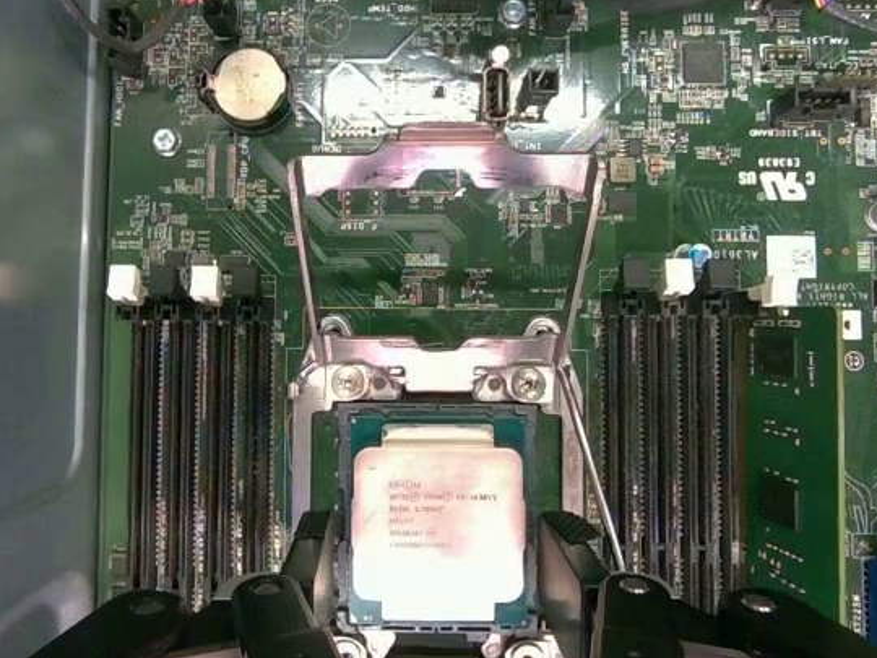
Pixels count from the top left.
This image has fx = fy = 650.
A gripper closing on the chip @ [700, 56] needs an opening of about 11 millimeters.
